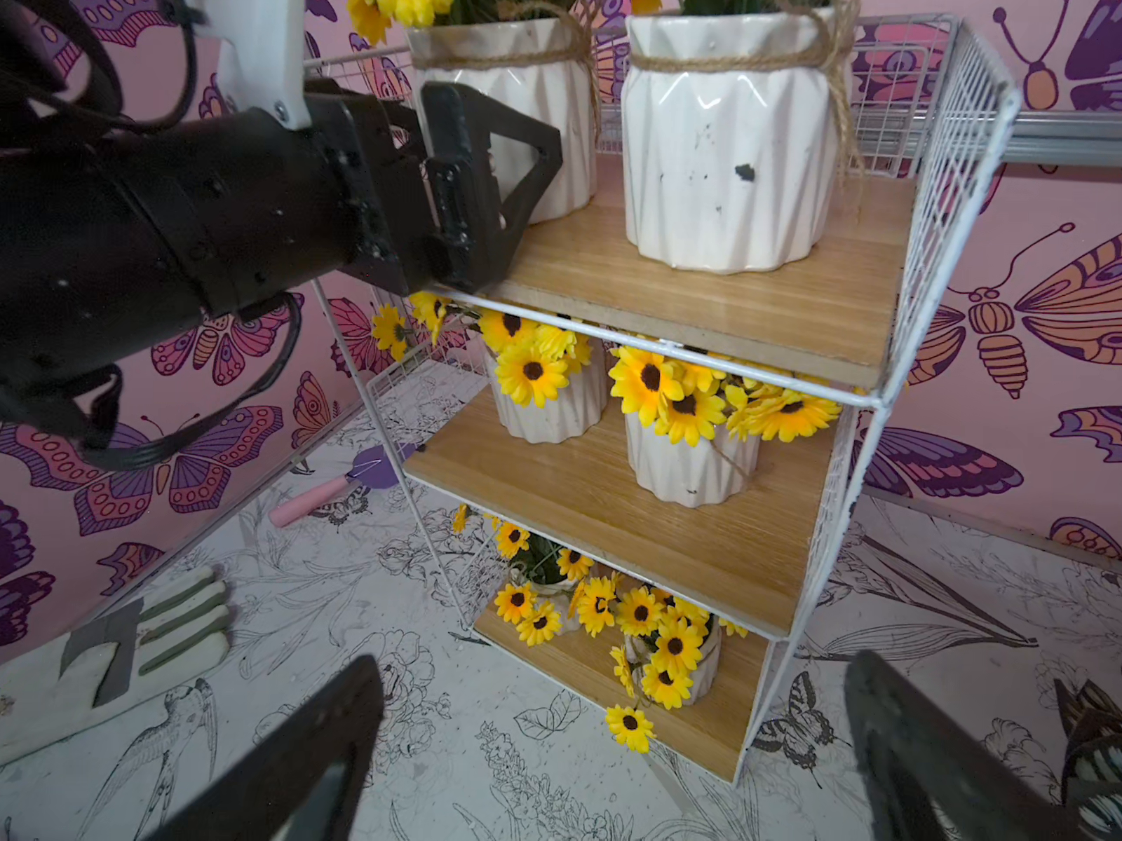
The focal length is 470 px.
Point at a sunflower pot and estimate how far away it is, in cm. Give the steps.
Location: (729, 138)
Endpoints: (622, 145), (836, 141)
Size in pixels = sqrt((836 - 622)**2 + (145 - 141)**2) = 214 px
Physical size ~ 8.0 cm
Distance from the camera = focal length * physical size / size in pixels = 470 * 8.0 / 214 = 17.6 cm
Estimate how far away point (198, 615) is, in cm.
54.6
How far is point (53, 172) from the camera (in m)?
0.128
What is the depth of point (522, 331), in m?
0.266
